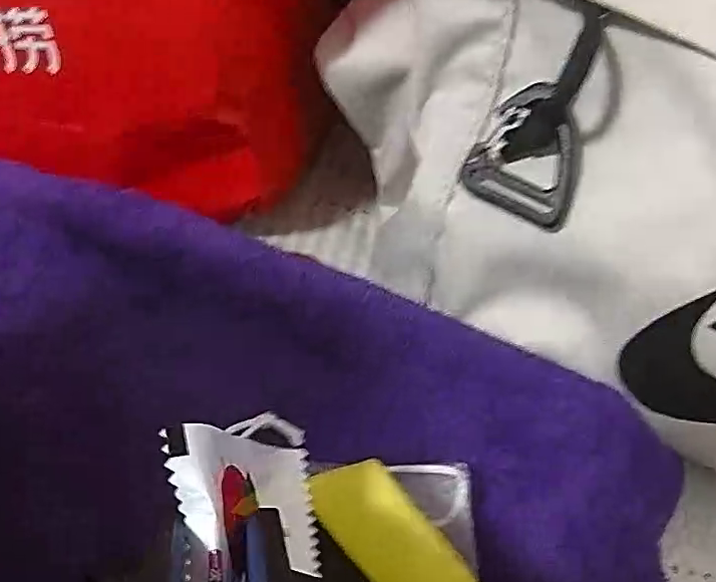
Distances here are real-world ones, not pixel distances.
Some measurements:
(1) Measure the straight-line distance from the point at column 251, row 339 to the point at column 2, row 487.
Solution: 9.7 centimeters
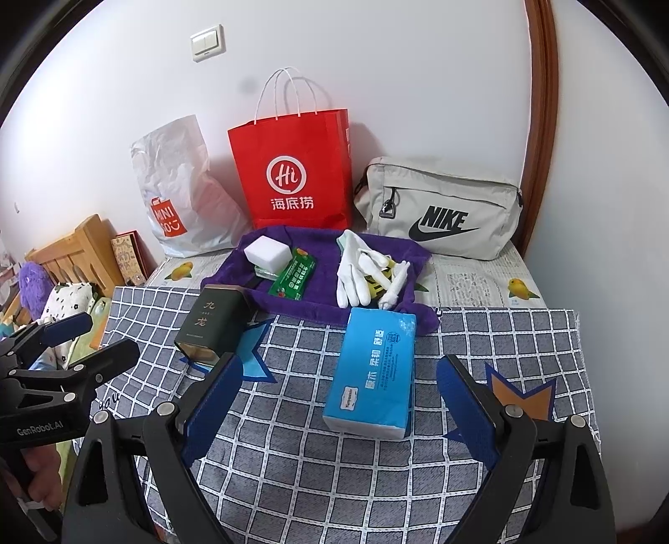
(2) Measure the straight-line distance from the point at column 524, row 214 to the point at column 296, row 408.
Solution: 72.9 centimeters
